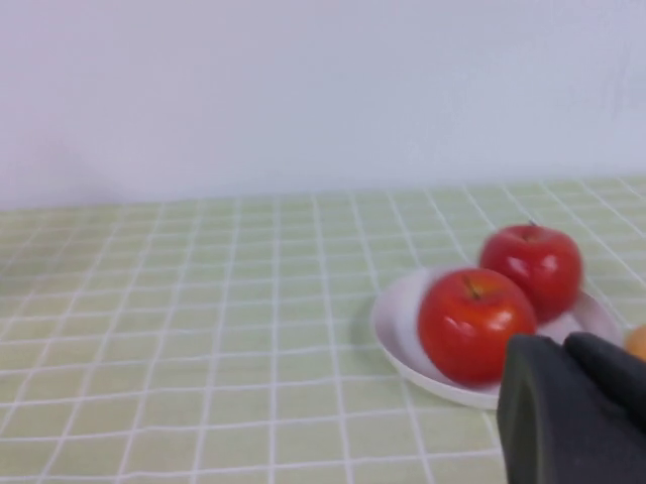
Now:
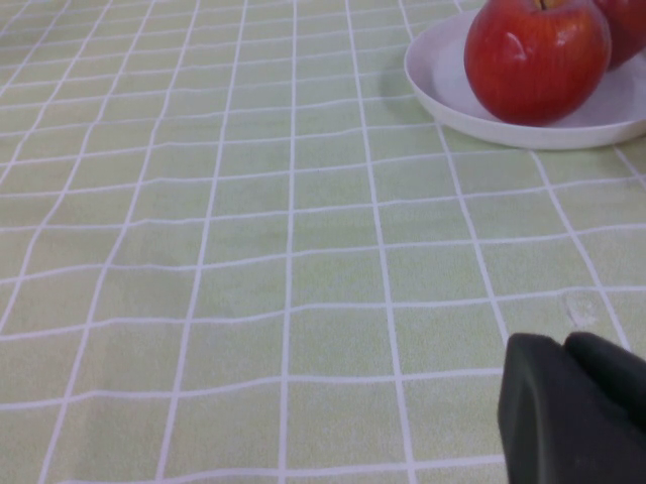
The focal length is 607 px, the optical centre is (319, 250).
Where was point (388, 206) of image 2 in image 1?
[358, 463]
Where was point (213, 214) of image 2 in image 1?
[200, 467]
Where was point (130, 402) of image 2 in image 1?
out of view
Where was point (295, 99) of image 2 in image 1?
[276, 344]
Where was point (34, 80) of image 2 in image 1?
[40, 314]
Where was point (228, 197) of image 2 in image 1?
[214, 448]
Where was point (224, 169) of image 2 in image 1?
[211, 418]
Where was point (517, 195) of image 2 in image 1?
[471, 456]
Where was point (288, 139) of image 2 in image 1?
[269, 386]
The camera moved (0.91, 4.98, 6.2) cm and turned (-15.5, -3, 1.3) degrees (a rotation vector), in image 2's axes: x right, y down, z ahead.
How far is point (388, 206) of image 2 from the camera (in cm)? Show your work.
Same point in image 1: (358, 463)
Lens distortion: small
Corrected for the turn = (358, 463) rotated by (15.5, 3, -1.3) degrees = (390, 290)
Disparity in y = 290 - 206 = 84 px
Pixels from centre = 290 - 250 = 40 px
Depth = (focal length * move down - pixels from centre * move ahead) / disparity = (607 * 4.98 - 40 * 6.2) / 84 = (3022.86 - 248) / 84 = 2774.86 / 84 = 33.0 cm
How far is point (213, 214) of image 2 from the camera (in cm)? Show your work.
Same point in image 1: (200, 467)
Lens distortion: small
Corrected for the turn = (200, 467) rotated by (15.5, 3, -1.3) degrees = (241, 295)
Disparity in y = 295 - 214 = 81 px
Pixels from centre = 295 - 250 = 45 px
Depth = (focal length * move down - pixels from centre * move ahead) / disparity = (607 * 4.98 - 45 * 6.2) / 81 = (3022.86 - 279) / 81 = 2743.86 / 81 = 33.9 cm
